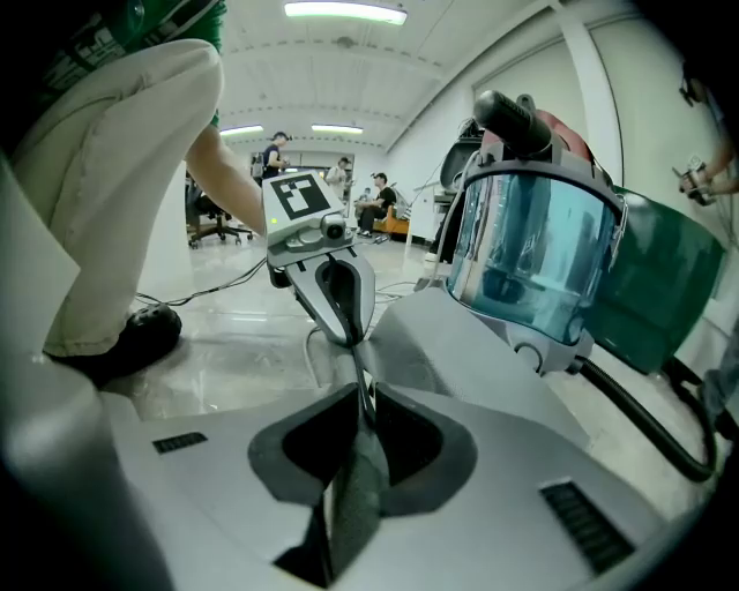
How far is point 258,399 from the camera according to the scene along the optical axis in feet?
0.58

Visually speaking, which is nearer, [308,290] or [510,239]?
[308,290]

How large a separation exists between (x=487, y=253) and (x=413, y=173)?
3701mm

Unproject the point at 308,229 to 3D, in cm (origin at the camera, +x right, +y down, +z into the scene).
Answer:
(-6.8, -7.9, 18.4)

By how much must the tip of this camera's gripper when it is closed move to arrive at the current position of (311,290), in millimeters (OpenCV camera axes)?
(-52, -62, 67)

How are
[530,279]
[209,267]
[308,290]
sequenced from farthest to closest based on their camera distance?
1. [209,267]
2. [530,279]
3. [308,290]

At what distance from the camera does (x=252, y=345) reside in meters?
0.26

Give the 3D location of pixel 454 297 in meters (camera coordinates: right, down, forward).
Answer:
(0.167, -0.003, 0.323)

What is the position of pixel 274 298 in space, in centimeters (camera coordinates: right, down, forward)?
(-25.1, -0.1, 43.0)

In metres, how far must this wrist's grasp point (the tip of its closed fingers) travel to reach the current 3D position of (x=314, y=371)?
0.16

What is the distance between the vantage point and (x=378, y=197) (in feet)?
8.64

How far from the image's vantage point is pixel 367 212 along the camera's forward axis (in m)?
2.72

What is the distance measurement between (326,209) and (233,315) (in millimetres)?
321

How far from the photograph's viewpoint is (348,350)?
172 millimetres

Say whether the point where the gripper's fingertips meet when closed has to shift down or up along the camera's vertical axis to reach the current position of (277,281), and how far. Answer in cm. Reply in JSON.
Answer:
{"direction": "up", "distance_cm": 7.6}

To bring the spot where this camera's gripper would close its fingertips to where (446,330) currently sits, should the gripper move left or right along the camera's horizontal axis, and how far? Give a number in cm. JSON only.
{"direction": "right", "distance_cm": 10.6}

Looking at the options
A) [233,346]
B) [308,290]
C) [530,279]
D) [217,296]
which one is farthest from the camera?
[217,296]

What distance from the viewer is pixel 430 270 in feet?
3.20

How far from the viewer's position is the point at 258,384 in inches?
7.74

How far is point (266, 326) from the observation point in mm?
317

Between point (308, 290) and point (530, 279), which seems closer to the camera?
point (308, 290)

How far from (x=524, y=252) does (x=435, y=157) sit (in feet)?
10.10

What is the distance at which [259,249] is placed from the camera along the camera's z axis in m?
1.03

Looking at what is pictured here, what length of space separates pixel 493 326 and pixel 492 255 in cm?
10.8

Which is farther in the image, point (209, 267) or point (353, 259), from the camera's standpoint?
point (209, 267)

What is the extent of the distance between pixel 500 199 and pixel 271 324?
45.7cm

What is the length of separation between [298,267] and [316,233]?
0.142ft
